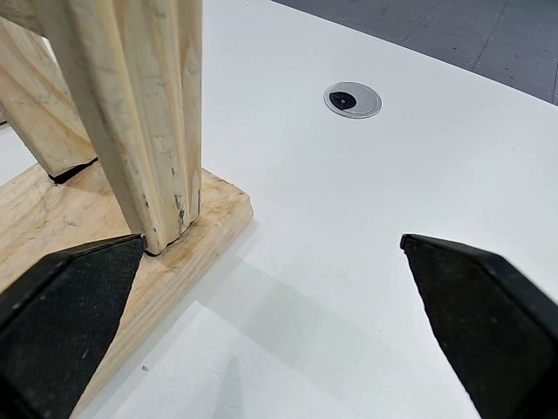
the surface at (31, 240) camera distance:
16 centimeters
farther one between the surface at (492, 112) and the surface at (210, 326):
the surface at (492, 112)
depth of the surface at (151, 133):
9 centimeters
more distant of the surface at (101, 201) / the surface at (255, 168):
the surface at (255, 168)
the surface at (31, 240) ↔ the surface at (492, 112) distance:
38 centimeters
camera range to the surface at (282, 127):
24 centimeters
